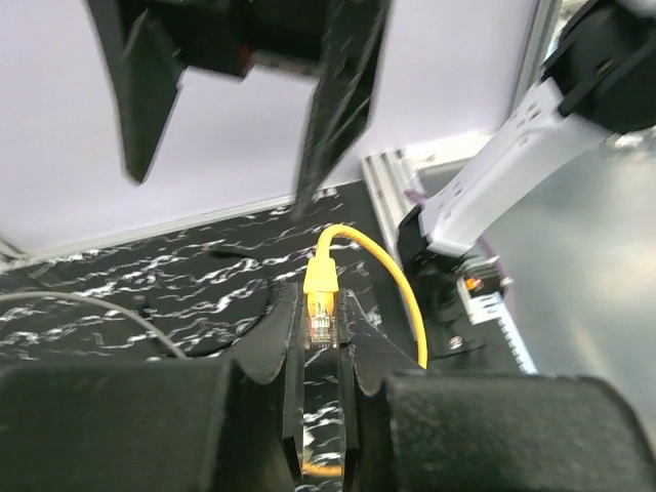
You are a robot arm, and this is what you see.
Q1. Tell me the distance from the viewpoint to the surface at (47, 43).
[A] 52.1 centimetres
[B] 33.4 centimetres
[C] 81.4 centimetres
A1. [A]

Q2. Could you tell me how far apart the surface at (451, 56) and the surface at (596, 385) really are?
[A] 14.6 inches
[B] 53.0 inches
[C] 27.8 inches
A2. [C]

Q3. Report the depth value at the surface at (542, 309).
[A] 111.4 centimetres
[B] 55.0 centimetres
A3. [B]

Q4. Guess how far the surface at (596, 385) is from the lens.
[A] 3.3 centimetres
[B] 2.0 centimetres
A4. [A]

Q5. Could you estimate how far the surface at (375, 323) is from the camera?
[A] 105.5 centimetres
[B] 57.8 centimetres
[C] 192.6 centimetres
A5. [B]

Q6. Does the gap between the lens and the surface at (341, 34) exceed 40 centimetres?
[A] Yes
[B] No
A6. [B]

